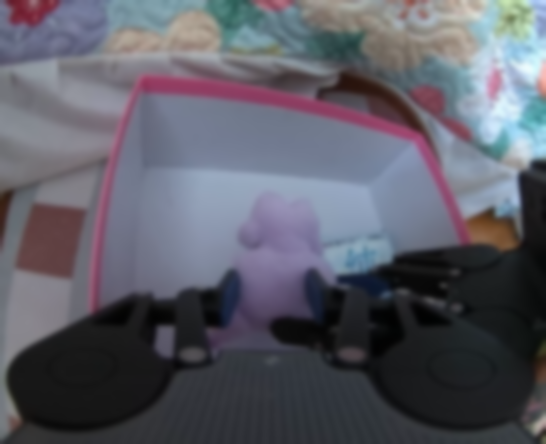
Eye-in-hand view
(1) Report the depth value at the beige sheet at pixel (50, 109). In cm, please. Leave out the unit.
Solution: 15.5
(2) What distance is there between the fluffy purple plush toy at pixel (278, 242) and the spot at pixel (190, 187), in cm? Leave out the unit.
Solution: 13.3
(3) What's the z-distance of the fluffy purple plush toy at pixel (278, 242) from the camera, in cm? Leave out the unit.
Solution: 16.5
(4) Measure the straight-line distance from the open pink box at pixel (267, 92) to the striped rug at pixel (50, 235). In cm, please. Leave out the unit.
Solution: 22.9
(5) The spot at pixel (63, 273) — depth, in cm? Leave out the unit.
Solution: 17.5
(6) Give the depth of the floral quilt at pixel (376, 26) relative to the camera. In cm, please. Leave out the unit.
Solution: 17.1
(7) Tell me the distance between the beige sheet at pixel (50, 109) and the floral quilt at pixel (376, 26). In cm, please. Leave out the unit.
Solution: 28.6
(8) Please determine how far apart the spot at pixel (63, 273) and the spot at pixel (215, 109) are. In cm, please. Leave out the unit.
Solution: 19.1
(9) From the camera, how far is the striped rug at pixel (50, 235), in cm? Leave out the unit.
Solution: 18.3
